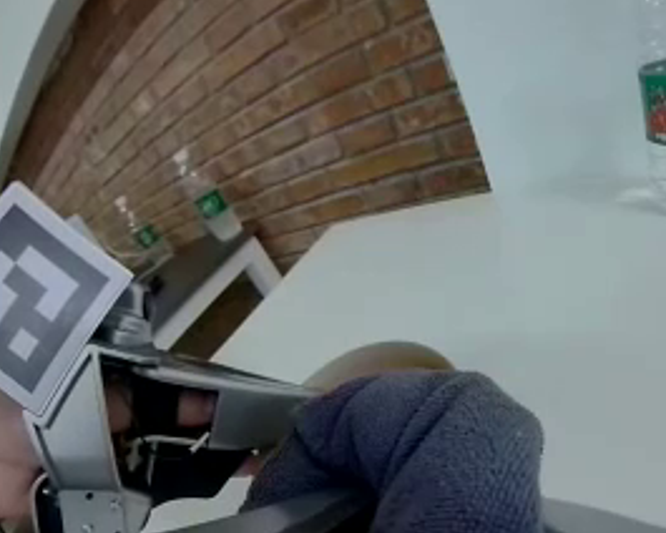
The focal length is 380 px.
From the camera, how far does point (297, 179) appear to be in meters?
0.806

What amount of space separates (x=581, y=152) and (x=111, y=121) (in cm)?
112.7

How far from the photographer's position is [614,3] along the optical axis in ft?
0.810

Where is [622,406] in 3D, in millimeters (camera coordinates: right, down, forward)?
(144, 70, 149)

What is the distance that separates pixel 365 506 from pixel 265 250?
933mm

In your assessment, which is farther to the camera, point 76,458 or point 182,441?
point 182,441

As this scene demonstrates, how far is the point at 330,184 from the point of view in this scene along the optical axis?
772 millimetres

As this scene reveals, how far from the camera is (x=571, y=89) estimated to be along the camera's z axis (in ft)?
1.021

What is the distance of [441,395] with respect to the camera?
3.61 inches

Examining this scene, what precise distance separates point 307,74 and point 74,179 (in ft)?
3.543

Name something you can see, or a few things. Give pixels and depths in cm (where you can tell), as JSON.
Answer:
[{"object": "bowl", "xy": [368, 368]}, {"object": "cloth", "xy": [441, 509], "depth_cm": 6.4}]

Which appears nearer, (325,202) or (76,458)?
(76,458)

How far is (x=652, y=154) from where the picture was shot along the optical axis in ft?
0.753

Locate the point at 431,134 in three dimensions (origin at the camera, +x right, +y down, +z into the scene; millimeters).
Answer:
(158, -224, 609)

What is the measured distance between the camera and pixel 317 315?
0.382 m

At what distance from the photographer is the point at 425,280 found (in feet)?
1.109

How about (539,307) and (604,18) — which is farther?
(604,18)

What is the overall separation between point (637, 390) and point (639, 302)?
0.069 metres
